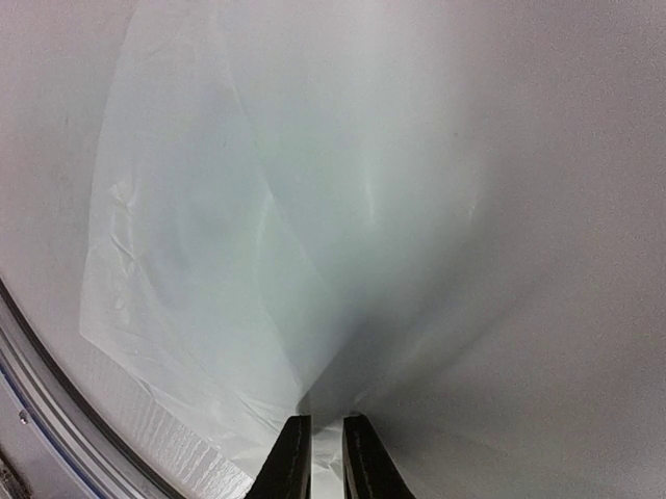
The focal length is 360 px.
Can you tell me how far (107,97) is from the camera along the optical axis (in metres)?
0.100

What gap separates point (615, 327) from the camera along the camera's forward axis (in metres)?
0.064

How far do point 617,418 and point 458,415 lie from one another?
0.046 meters

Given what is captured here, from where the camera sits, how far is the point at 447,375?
3.18 inches

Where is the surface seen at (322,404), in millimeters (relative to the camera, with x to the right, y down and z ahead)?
(-1, 43, 94)

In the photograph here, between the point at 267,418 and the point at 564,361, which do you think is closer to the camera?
the point at 564,361

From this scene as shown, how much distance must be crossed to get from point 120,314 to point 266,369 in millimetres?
64

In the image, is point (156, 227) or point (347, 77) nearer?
point (347, 77)

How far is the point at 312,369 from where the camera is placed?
0.092m

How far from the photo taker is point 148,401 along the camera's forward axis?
0.128 meters

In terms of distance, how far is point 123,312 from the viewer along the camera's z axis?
117mm

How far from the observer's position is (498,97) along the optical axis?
0.208 ft

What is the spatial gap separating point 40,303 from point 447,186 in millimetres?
201

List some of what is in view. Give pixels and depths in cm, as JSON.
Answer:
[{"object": "sheet", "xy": [261, 208], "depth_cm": 8.7}, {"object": "ridged rail", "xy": [62, 395], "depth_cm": 15.5}]

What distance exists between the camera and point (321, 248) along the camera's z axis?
83 mm

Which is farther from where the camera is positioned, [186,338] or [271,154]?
[186,338]

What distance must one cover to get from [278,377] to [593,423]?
0.090 meters

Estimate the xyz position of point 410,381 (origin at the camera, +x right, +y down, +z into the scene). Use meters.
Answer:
(0.021, 0.033, 0.084)
